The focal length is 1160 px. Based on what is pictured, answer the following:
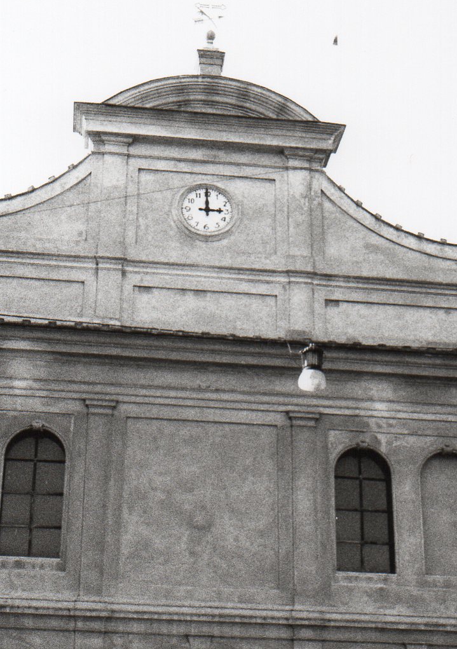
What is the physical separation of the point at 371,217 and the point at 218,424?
4304mm

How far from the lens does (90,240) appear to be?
17.4 metres

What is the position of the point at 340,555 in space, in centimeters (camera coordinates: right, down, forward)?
(156, 320, 1595)

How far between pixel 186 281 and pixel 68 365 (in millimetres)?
2256

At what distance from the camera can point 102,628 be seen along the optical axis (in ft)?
48.5

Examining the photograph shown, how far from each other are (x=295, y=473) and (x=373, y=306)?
3.06 metres

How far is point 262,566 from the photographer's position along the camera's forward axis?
50.9 ft

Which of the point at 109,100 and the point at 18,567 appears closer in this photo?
the point at 18,567

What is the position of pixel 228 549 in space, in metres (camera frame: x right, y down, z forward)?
(0.00, 3.04, 15.56)

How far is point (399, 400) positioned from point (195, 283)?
3.44 meters

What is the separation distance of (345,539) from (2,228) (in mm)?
6749

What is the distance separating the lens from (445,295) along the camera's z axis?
1791cm

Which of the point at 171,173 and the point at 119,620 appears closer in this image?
the point at 119,620

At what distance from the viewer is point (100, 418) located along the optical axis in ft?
52.7

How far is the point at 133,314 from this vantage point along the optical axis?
1702cm

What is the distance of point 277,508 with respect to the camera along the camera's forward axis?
15898 millimetres

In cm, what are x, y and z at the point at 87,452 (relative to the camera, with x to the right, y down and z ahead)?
(-193, 174, 1581)

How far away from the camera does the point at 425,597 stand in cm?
1559

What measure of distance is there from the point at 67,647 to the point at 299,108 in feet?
29.6

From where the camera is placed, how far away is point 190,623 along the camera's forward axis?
15.0 meters
